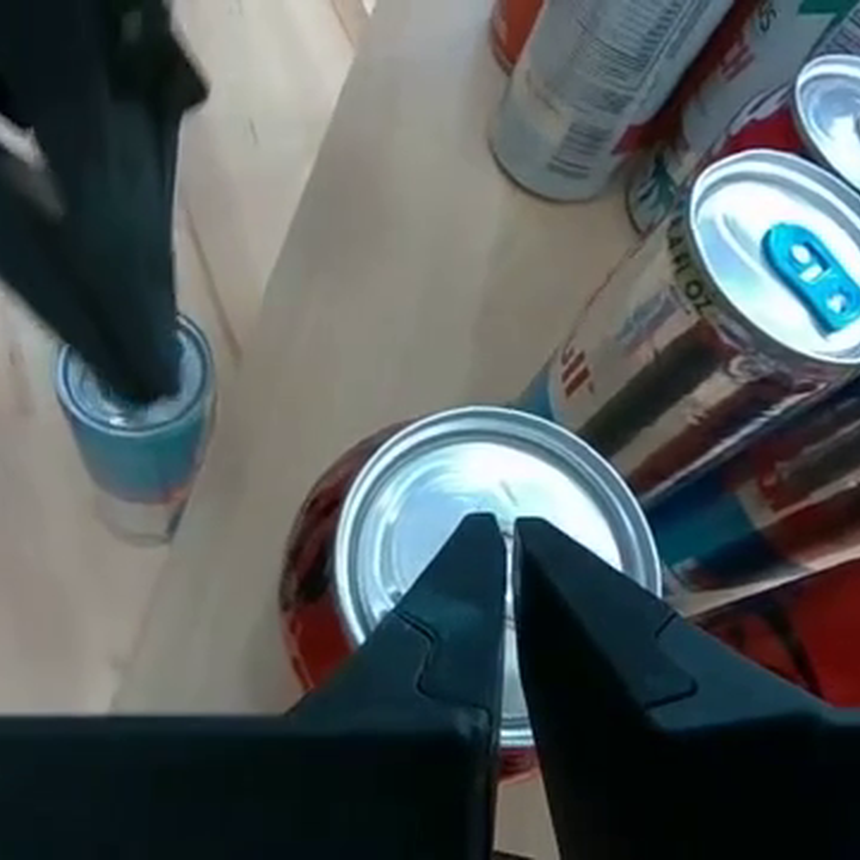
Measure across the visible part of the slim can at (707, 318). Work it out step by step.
True size ≈ 4.7 cm
Endpoints: (634, 252), (802, 404)
Apparent size = √((802 − 634)² + (404 − 252)²) = 227 px
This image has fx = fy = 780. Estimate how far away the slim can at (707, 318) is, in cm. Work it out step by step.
Distance from the camera = focal length × true size / apparent size = 780 × 4.7 / 227 = 16.1 cm
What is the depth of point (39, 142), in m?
0.14
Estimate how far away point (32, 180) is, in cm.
16.3
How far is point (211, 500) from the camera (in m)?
0.24
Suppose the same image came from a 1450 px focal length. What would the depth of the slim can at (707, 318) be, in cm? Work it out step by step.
Distance from the camera = focal length × true size / apparent size = 1450 × 4.7 / 227 = 30.0 cm
